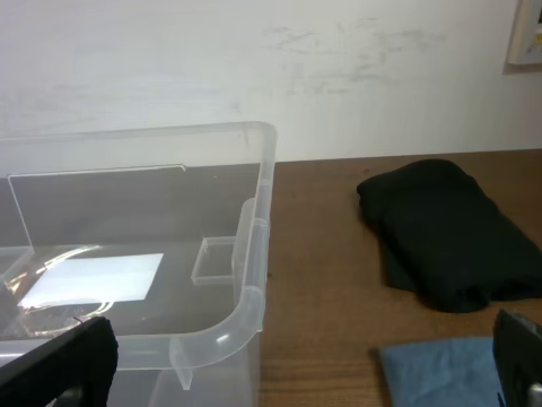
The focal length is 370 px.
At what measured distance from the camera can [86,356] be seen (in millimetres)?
84

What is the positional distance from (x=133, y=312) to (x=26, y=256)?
0.184 metres

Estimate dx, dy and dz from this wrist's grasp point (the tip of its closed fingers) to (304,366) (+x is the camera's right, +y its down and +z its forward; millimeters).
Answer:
(21, 91, 186)

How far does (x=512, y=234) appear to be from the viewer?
34.9 centimetres

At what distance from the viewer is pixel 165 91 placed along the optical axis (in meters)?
0.598

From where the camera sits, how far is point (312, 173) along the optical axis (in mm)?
577

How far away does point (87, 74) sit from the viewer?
58.8 centimetres

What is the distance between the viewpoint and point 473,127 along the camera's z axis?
0.595m

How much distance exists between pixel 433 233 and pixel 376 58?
1.054 feet

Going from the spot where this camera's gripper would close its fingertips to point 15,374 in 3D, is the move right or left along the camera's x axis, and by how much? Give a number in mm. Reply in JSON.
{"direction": "left", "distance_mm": 50}

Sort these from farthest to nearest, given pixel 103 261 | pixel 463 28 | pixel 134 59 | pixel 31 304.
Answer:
pixel 134 59, pixel 463 28, pixel 103 261, pixel 31 304

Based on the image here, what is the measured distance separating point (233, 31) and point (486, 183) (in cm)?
43.4

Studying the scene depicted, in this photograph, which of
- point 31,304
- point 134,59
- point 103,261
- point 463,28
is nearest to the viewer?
point 31,304

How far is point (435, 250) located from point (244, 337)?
23.9 cm

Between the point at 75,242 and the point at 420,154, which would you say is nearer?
the point at 75,242

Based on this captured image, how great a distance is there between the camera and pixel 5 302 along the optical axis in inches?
14.67

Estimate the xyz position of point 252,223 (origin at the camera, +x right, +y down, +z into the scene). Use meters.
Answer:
(-0.011, 0.012, 0.222)

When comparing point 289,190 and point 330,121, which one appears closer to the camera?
point 289,190

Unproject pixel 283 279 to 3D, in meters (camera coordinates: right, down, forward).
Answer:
(0.014, 0.076, 0.367)

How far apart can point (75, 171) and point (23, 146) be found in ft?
0.169

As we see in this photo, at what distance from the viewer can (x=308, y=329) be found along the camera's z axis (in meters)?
0.311

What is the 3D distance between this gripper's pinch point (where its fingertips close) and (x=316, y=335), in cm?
22.6

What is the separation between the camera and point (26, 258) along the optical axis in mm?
431

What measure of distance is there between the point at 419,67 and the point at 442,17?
0.073m

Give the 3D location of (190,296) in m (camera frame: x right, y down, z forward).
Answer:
(-0.077, 0.090, 0.357)

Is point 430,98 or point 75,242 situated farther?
point 430,98

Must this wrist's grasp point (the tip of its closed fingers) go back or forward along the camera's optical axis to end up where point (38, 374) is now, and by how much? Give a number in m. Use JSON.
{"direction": "back", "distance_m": 0.025}
